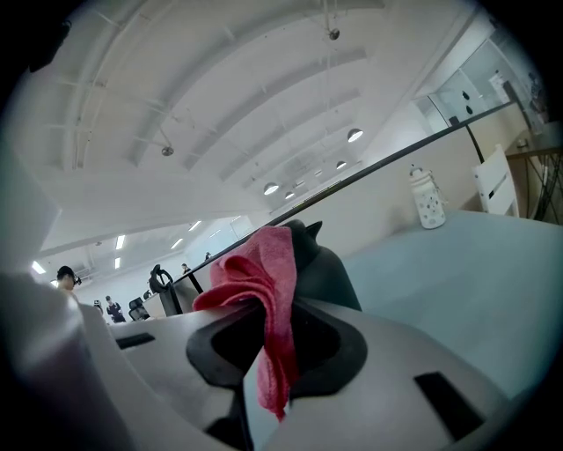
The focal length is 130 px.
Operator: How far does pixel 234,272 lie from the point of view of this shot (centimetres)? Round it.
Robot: I'd say 10 centimetres.
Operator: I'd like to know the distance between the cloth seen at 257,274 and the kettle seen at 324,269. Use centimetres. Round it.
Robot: About 7 centimetres apart.
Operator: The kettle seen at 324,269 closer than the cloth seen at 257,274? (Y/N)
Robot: N.
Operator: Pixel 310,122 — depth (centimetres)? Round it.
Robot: Somewhere near 332 centimetres.
